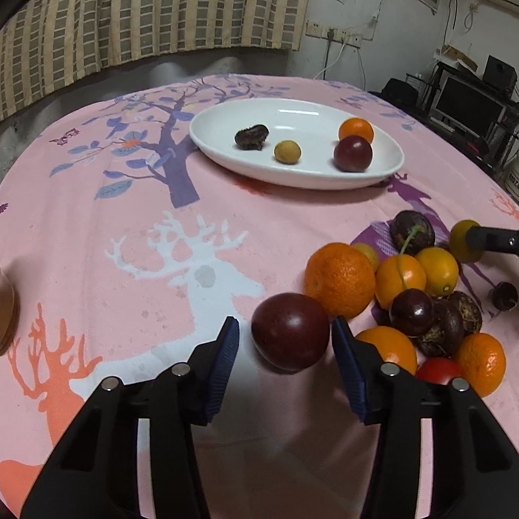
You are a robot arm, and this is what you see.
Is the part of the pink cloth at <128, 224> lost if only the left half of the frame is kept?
no
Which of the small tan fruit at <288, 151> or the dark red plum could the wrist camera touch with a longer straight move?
the small tan fruit
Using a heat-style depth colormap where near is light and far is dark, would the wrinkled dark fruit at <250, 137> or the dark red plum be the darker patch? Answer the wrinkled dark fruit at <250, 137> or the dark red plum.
the wrinkled dark fruit
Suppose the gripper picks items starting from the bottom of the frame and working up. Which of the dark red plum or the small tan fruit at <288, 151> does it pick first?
the dark red plum
